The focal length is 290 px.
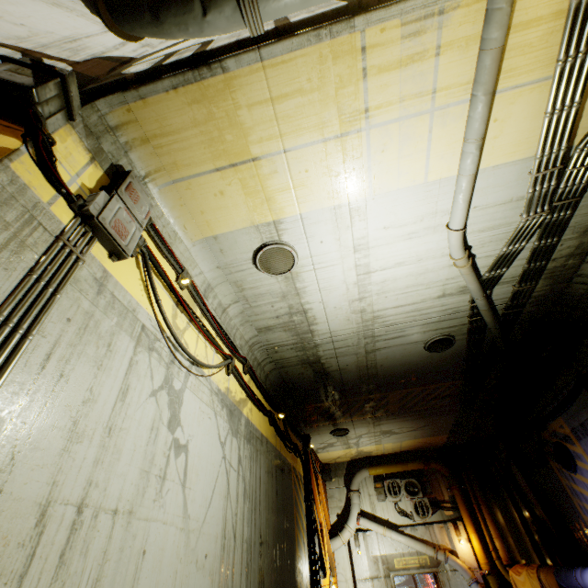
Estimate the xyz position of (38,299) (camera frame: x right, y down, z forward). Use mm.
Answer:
(-2098, 49, 2410)

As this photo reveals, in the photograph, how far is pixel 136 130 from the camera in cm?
388

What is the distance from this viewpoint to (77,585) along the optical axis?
2268 millimetres

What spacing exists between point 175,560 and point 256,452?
3.34 metres

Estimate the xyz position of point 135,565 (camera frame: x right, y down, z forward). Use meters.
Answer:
(-1.52, 2.61, 2.82)

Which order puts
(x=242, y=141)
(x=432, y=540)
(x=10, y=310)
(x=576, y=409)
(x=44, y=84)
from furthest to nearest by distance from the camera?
(x=432, y=540) > (x=576, y=409) > (x=242, y=141) > (x=44, y=84) > (x=10, y=310)

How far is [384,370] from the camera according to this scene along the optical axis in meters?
9.12

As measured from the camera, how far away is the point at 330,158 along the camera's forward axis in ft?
14.2

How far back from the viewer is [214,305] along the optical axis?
5988 mm

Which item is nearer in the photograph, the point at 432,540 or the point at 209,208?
the point at 209,208

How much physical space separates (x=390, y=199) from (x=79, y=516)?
537 cm

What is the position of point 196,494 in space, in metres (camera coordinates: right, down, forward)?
(-1.34, 2.75, 4.03)

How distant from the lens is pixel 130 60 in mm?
5168

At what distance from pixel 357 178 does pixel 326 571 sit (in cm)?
1425

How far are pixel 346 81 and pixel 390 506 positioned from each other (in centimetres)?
1755

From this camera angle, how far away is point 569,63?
3574 millimetres

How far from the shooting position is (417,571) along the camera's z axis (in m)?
13.0

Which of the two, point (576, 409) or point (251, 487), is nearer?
point (251, 487)

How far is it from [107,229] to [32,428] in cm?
195

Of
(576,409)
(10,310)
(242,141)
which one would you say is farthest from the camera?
(576,409)

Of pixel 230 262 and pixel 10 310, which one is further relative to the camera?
pixel 230 262

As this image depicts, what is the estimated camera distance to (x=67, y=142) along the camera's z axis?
122 inches

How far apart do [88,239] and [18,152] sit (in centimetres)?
88
